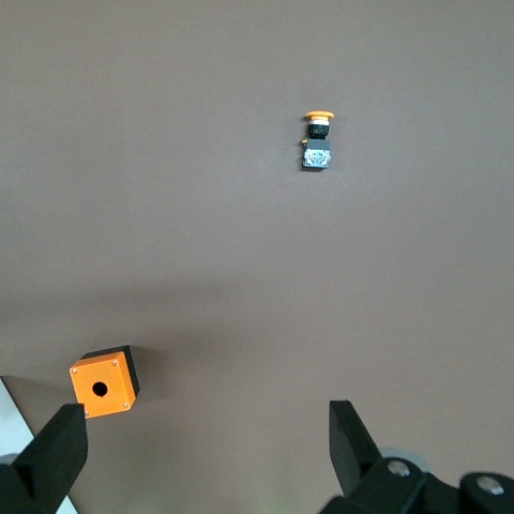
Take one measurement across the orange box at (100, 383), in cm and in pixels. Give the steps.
Real span: about 8.5 cm
Opposite edges: (75, 390), (135, 375)
Apparent span = sqrt((135 - 75)^2 + (390 - 375)^2) = 62 px
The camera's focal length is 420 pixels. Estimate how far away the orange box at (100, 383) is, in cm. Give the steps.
Distance = focal length * real span / apparent span = 420 * 8.5 / 62 = 57.6 cm
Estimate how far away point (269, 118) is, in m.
0.601
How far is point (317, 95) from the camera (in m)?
0.597
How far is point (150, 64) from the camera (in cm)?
59.3
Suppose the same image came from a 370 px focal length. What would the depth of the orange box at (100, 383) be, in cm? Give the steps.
Distance = focal length * real span / apparent span = 370 * 8.5 / 62 = 50.7 cm
